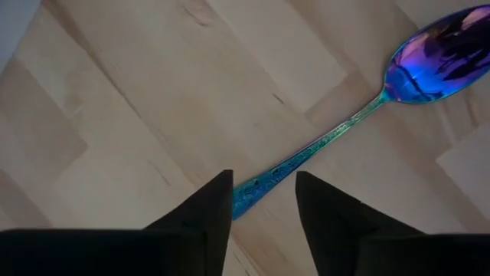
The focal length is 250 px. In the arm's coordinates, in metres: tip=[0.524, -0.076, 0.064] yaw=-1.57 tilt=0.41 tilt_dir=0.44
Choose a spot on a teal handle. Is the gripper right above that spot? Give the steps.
Teal handle: pixel (249, 192)
Where the gripper would land: (278, 170)
Error right in the image: about -0.021 m
Error up in the image: about -0.016 m
Image right, in the arm's axes = (cos(yaw), sin(yaw)) = (cos(-1.57), sin(-1.57)) = (0.001, -1.000)
Image up, in the arm's axes = (-sin(yaw), cos(yaw)) = (1.000, 0.001)
Move = error right * image right + error up * image up = -0.021 * (0.001, -1.000) + (-0.016) * (1.000, 0.001) = (-0.016, 0.021) m
Target = tip + move = (0.524, -0.076) + (-0.016, 0.021) = (0.508, -0.055) m
Distance to move = sqrt((-0.016)^2 + 0.021^2) = 0.026 m
Lined up (within 0.02 m)? 0.026 >= 0.02, so no
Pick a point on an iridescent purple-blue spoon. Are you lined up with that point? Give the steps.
Iridescent purple-blue spoon: pixel (439, 61)
Where the gripper would land: (278, 170)
Error right in the image: about 0.091 m
Error up in the image: about 0.063 m
Image right, in the arm's axes = (cos(yaw), sin(yaw)) = (cos(-1.57), sin(-1.57)) = (0.001, -1.000)
Image up, in the arm's axes = (-sin(yaw), cos(yaw)) = (1.000, 0.001)
Move = error right * image right + error up * image up = 0.091 * (0.001, -1.000) + 0.063 * (1.000, 0.001) = (0.063, -0.091) m
Target = tip + move = (0.524, -0.076) + (0.063, -0.091) = (0.587, -0.167) m
Distance to move = sqrt(0.063^2 + (-0.091)^2) = 0.111 m
Lined up (within 0.02 m)? 0.111 >= 0.02, so no
